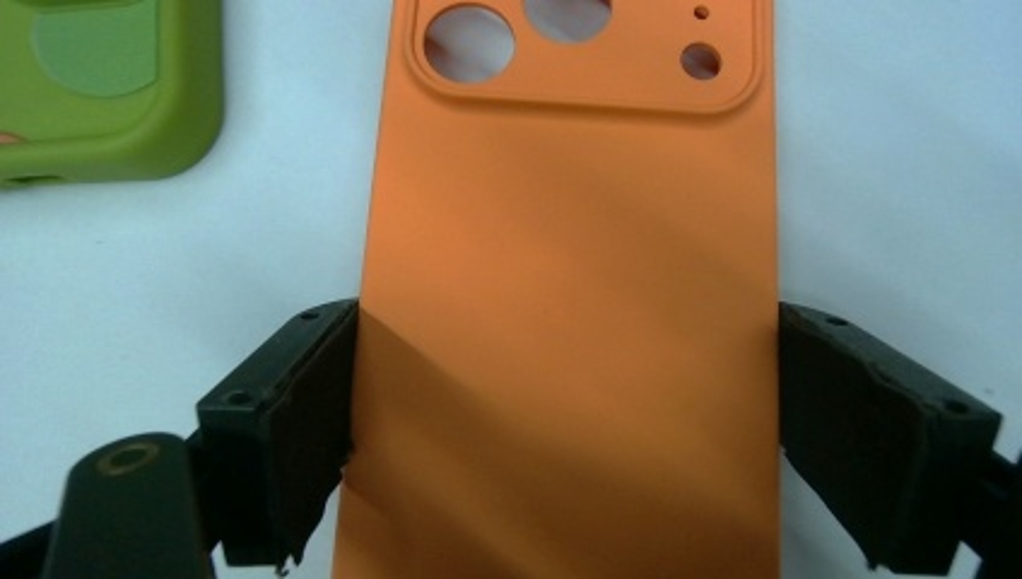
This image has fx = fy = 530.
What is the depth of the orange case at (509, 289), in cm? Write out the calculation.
Actual size ≈ 6.6 cm
Opposite edges: (362, 289), (774, 289)
Size in the image = 774 − 362 = 412 px
Distance = focal length × actual size ÷ size in the image = 530 × 6.6 ÷ 412 = 8.5 cm
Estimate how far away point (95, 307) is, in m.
0.108
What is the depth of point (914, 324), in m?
0.102
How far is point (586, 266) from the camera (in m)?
0.083
